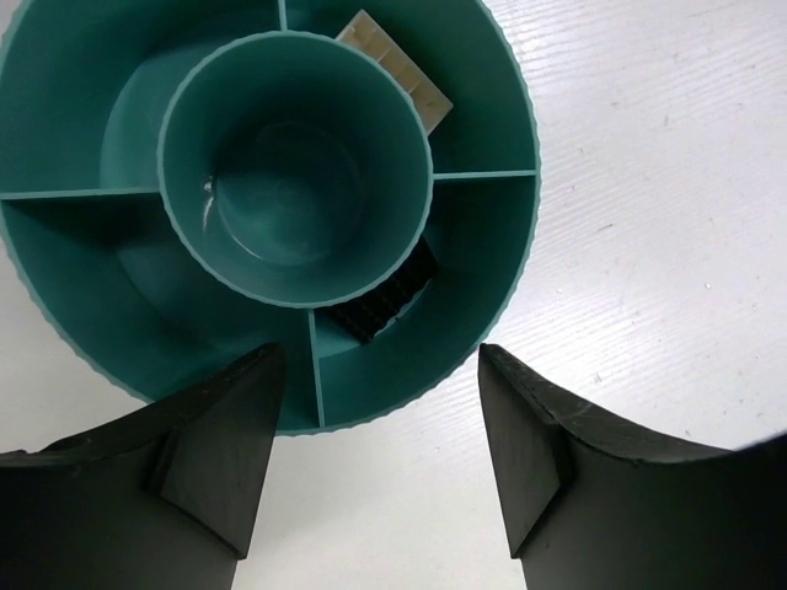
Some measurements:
my fingertips and the black brick: how far apart (metres)? Roughly is fine.
0.06 m
